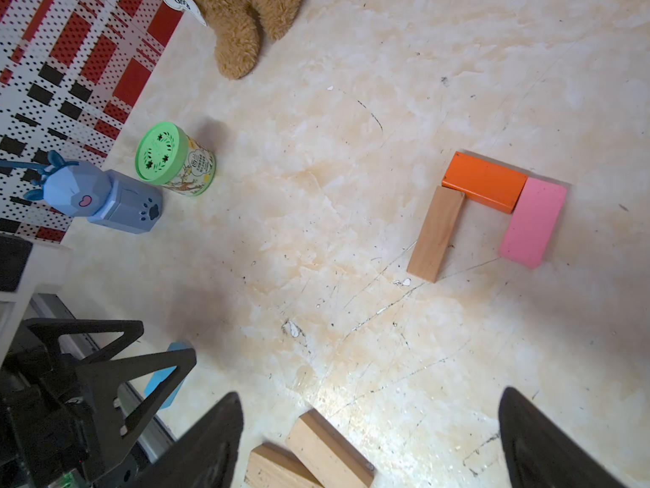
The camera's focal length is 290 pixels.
How far is the light pink block at x=541, y=199 from the end effector fingertips in centimetres? A rough figure will do. Answer: 20 centimeters away.
In the image, to point at the orange block at x=490, y=184, up or down for the end effector? Answer: Needs to go up.
camera to the orange block at x=490, y=184 distance pls
Measure in centimetres. A rough figure will do. Answer: About 23 centimeters.
What side-to-side motion aligns the claw with the orange block at x=490, y=184 in centimetres? A rough figure will do. Answer: Close to 10 centimeters to the right.
